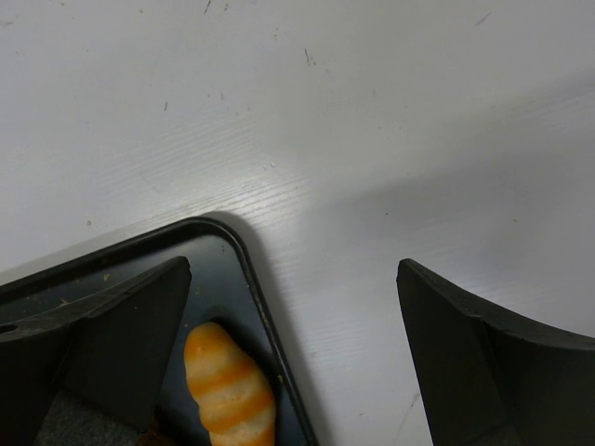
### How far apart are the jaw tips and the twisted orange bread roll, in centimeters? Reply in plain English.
Distance is 16.7 cm.

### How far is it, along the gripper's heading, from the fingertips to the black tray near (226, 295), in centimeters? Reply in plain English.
About 6.1 cm along the axis.

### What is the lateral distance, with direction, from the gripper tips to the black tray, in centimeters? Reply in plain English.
Probably 5.8 cm to the left.

